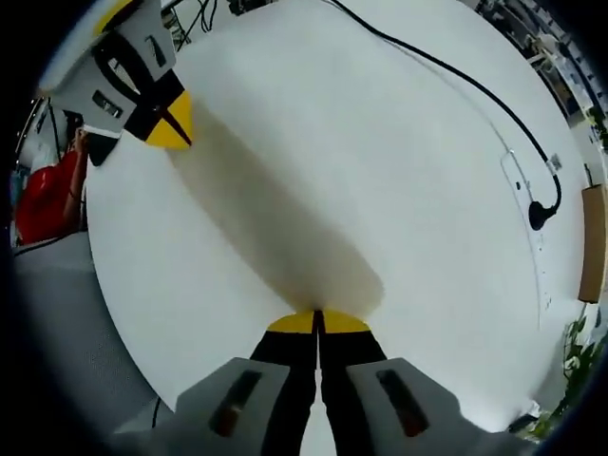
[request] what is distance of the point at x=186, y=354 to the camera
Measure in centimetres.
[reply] 14.9 centimetres
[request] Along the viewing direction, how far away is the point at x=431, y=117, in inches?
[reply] 6.2 inches
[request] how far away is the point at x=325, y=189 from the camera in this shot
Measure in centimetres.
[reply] 15.5 centimetres
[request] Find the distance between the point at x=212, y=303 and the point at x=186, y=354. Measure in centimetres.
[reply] 8.6 centimetres
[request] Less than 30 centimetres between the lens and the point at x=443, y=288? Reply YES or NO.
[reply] YES
